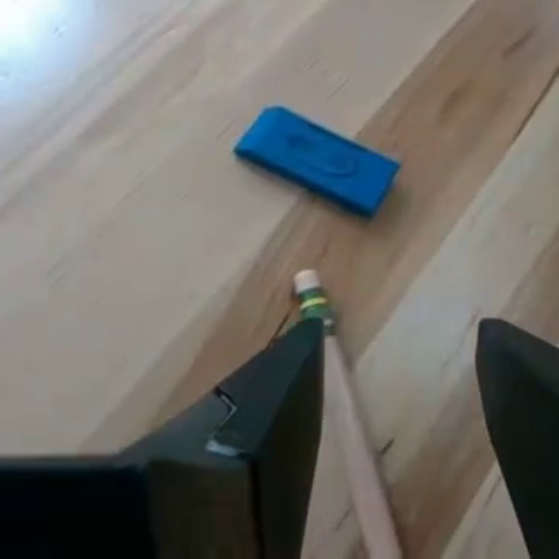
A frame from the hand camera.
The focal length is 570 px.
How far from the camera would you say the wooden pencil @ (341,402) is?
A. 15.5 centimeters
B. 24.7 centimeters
A
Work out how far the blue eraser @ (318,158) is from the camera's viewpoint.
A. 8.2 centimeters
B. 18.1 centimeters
B
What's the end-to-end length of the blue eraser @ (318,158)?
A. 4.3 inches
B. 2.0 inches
B
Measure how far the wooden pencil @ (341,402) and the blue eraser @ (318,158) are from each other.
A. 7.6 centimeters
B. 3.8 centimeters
A
